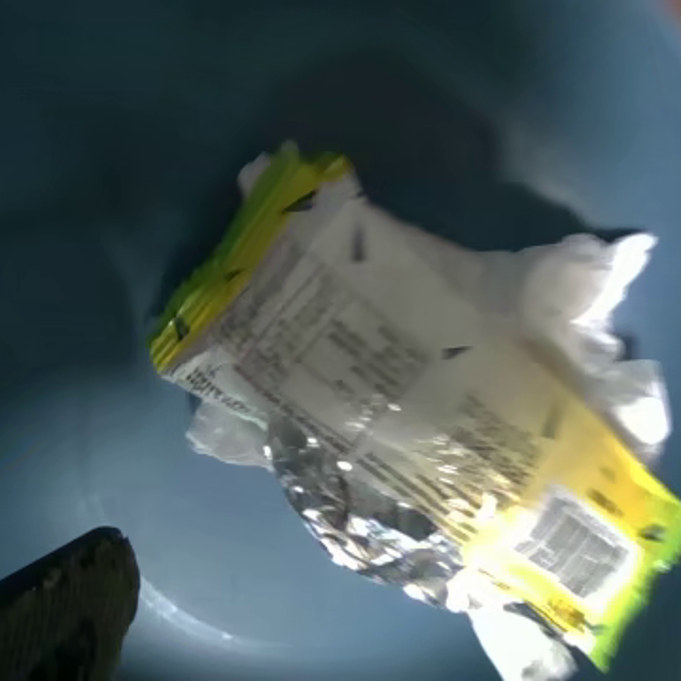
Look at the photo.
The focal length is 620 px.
Estimate the gripper-frame move that brings the fingertips to the wrapper at x=400, y=366. I need it in inches.
0.0 inches left; 0.7 inches up; 1.1 inches forward
